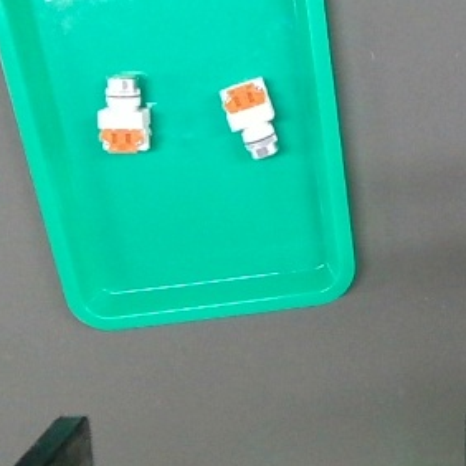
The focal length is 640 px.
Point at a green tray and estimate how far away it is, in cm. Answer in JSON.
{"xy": [182, 232], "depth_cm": 59.2}
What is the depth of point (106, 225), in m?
0.588
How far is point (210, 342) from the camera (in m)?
0.627
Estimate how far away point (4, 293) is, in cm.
60.7
